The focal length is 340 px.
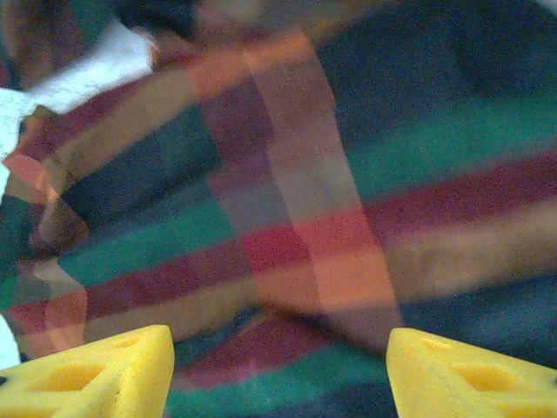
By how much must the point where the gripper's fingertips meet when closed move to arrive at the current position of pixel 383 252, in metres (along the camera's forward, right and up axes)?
(0.136, 0.070, 0.009)

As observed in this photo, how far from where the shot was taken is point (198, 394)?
0.889 ft

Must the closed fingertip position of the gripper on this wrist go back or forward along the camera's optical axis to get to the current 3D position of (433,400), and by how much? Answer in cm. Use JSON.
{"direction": "back", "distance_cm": 2.6}

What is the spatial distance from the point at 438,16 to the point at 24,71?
42.8cm

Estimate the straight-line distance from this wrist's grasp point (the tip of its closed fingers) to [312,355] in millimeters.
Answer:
163

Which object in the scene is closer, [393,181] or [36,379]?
[36,379]

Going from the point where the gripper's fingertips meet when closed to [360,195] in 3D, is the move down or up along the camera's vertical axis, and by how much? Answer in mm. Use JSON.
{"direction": "up", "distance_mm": 47}

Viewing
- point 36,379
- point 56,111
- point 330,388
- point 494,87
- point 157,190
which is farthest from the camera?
point 56,111

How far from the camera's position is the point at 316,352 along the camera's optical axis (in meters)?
0.241

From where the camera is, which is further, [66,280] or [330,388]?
[66,280]

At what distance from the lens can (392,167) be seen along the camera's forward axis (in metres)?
0.219

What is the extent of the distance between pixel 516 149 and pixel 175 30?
0.911ft

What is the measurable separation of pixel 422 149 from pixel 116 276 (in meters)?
0.278

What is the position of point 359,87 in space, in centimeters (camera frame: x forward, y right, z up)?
(23.2, 5.5, 8.5)

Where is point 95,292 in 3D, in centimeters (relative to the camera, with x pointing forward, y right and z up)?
(32.8, -17.7, -7.7)

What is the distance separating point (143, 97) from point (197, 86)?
55 mm

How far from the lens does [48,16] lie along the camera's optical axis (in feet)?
1.193

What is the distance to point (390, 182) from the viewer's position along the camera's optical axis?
221 millimetres

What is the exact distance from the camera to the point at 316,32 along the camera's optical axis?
0.838 ft

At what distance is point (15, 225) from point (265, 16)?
0.368 meters

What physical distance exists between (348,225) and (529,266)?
0.109 meters

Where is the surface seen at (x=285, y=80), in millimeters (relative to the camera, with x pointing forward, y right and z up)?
(263, 6, 101)

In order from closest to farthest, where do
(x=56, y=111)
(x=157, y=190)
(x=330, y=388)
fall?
(x=330, y=388) < (x=157, y=190) < (x=56, y=111)

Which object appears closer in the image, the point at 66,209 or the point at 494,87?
the point at 494,87

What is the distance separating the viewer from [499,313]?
20.8cm

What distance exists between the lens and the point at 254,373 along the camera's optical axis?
25.0 centimetres

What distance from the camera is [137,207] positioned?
305 mm
